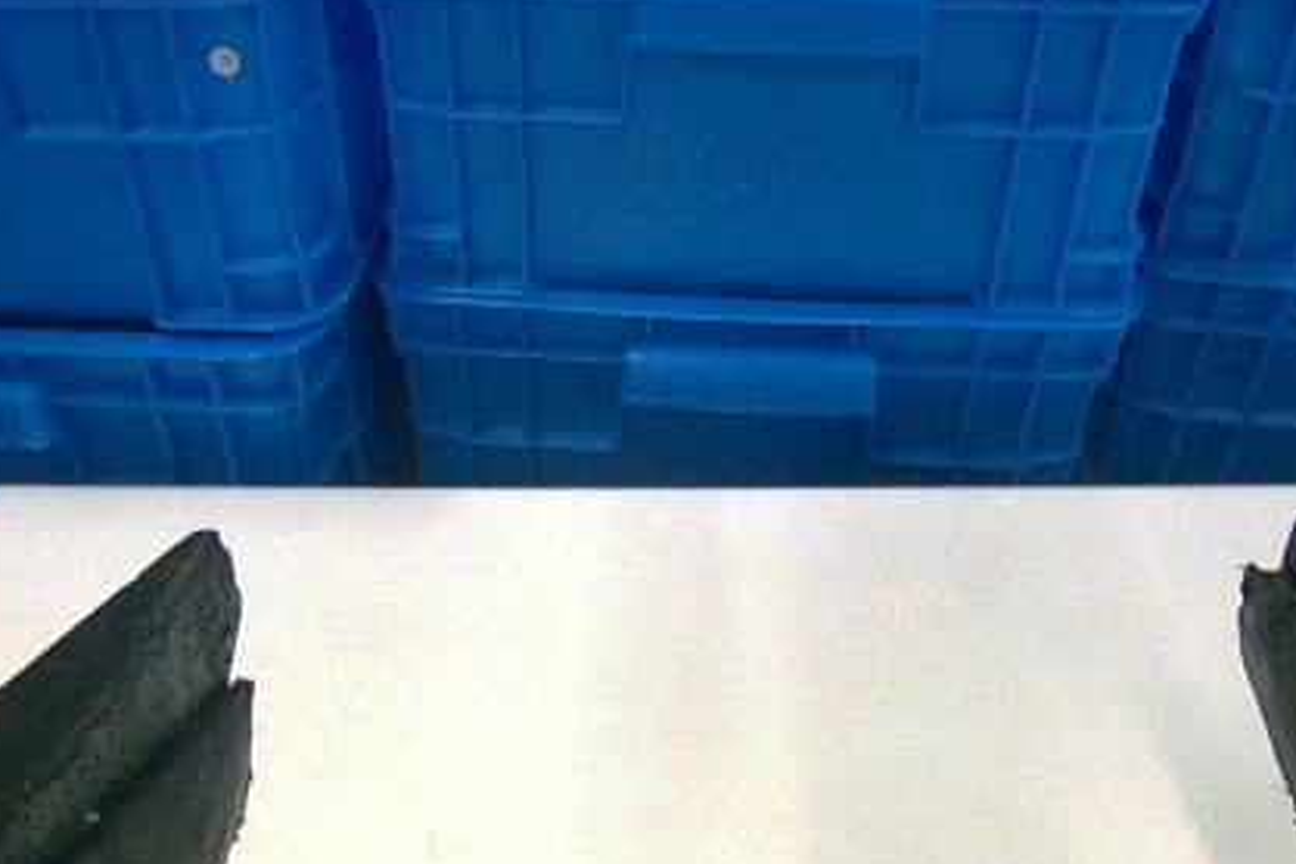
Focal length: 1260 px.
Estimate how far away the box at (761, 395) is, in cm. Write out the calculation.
Physical size ≈ 28.4 cm
Opposite edges: (411, 382), (1085, 407)
Size in the image = √((1085 - 411)² + (407 - 382)²) = 674 px
Depth = focal length · physical size / size in the image = 1260 · 28.4 / 674 = 53.1 cm
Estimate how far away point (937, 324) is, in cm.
49.6
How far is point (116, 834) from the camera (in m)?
0.080
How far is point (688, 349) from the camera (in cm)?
50.8
